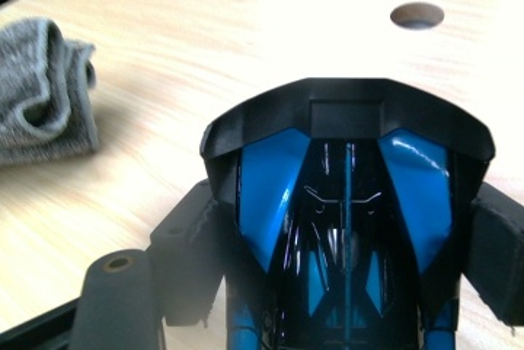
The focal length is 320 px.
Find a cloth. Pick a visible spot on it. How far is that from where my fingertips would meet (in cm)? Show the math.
Where the fingertips would meet: pixel (333, 193), depth ≈ 11.2 cm
Cloth: pixel (44, 88), depth ≈ 21.0 cm
Ahead = object depth - fingertip depth = 21.0 - 11.2 = 9.8 cm
Right of the fingertips ≈ -18.5 cm
Down from the fingertips ≈ -6.4 cm
Straight-line distance = √(ahead² + right² + down²) = √(9.8² + (-18.5)² + (-6.4)²) = 21.9 cm
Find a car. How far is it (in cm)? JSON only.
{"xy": [347, 219], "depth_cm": 7.7}
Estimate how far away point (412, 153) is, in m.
0.074
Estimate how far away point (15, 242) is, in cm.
20.6
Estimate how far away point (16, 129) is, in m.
0.204
